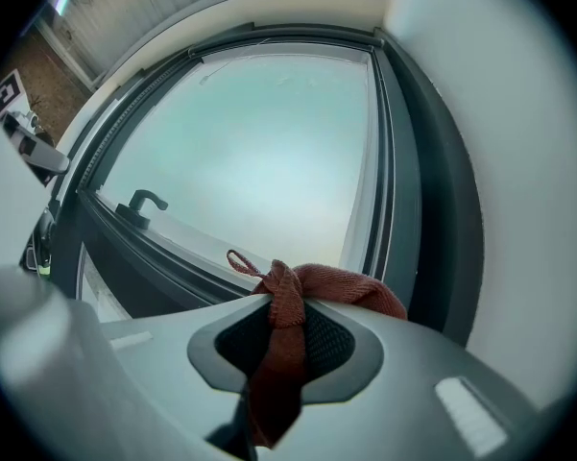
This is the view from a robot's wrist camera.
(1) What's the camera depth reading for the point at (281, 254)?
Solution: The camera is 7.5 in from the point at (281, 254).
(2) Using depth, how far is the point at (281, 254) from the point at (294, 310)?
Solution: Best guess: 4.2 in.
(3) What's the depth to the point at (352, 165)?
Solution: About 8.3 in.
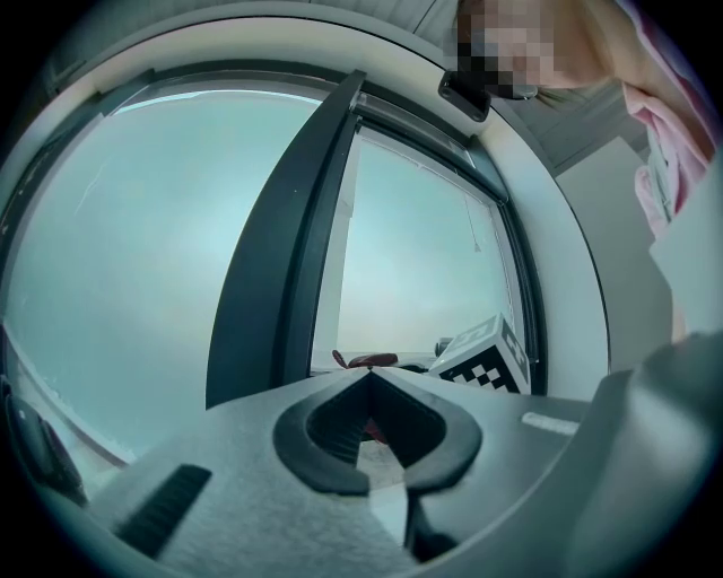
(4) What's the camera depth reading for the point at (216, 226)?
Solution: The camera is 10.3 in from the point at (216, 226).
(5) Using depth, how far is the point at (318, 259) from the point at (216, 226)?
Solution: Best guess: 9.0 in.
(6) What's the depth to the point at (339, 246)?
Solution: About 14.6 in.
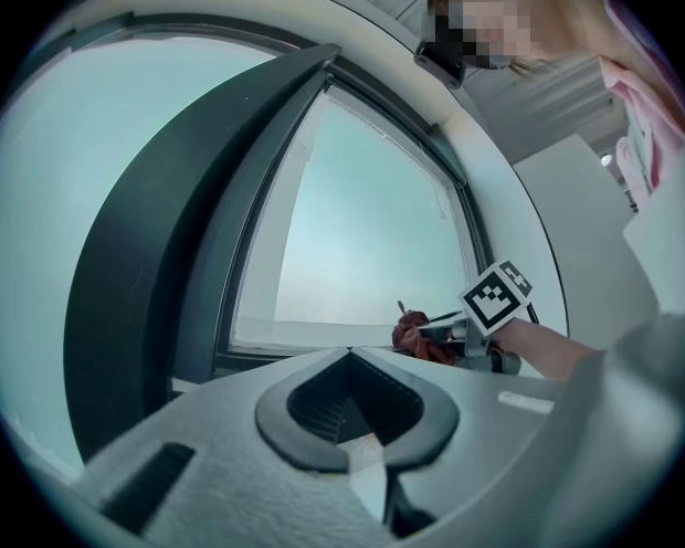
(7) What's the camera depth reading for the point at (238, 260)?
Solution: The camera is 6.0 in from the point at (238, 260).
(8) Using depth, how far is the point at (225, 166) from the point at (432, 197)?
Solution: Best guess: 28.3 in.
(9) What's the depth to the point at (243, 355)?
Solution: About 5.6 in.
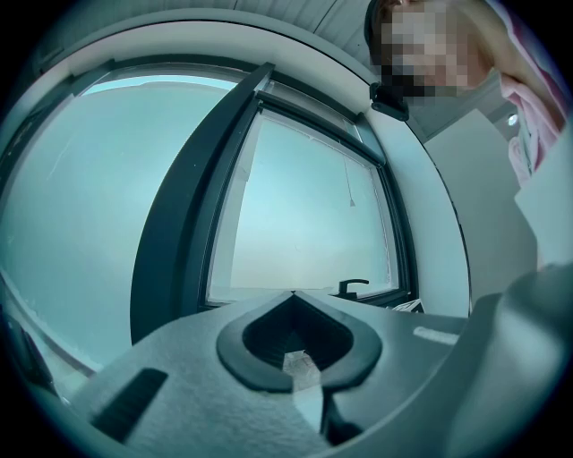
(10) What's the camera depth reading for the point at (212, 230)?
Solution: The camera is 10.6 in from the point at (212, 230).
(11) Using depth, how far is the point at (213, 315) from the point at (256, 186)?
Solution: Best guess: 15.5 in.
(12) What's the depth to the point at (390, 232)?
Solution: About 24.2 in.
